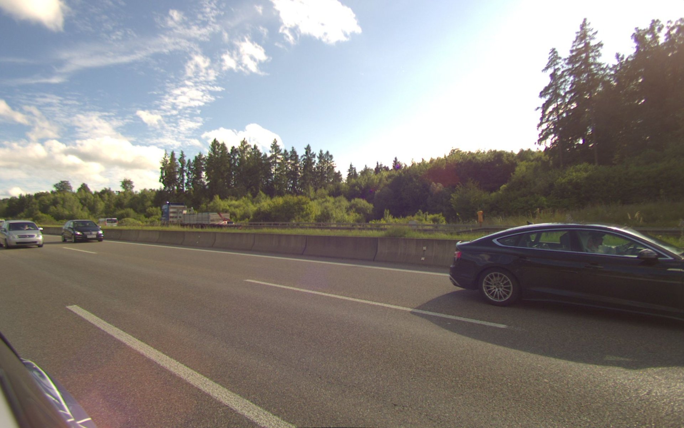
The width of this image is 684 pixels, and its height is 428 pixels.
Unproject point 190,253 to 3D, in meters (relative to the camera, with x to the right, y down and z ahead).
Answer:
(-6.73, 1.81, 16.32)

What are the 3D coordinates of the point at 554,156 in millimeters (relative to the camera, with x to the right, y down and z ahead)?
(48105, -12045, 78639)

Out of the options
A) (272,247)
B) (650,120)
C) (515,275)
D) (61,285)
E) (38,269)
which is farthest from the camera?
(650,120)

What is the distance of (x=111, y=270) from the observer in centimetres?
1086

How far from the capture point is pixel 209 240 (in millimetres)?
19389

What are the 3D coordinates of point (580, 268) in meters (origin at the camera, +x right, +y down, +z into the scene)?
(3.49, 0.78, 5.09)

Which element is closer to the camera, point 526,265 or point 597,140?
point 526,265

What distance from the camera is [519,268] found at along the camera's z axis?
18.0 feet

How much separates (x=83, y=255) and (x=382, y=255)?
13716mm

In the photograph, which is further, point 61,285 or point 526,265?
point 61,285

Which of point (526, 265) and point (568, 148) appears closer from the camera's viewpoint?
point (526, 265)

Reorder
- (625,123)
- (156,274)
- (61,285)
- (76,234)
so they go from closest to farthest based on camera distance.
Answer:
(61,285)
(156,274)
(76,234)
(625,123)

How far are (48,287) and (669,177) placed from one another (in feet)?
136

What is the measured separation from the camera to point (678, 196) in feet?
97.3

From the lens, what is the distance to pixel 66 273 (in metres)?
10.4

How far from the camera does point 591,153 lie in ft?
232

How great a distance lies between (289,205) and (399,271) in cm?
4190

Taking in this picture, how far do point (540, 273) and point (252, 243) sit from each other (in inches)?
530

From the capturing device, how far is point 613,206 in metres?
30.0

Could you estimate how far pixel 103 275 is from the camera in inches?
390

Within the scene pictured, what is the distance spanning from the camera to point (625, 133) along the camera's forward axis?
62.3m

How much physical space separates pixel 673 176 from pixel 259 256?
3530 centimetres

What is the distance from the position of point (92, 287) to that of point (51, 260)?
824 centimetres
